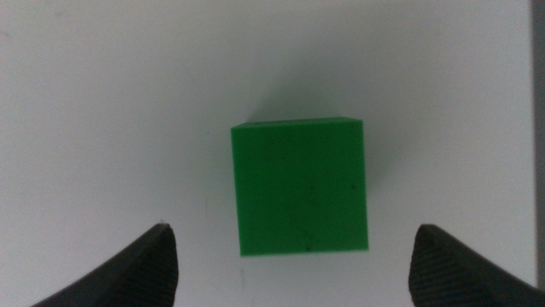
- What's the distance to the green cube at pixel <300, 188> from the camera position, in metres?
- Approx. 0.15 m
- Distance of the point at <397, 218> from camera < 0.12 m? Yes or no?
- No
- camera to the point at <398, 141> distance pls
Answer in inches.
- Approx. 7 in
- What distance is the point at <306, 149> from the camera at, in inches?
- Approx. 6 in
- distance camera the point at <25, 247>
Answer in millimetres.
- Approx. 203 mm
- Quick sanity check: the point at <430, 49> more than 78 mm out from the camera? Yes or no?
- Yes
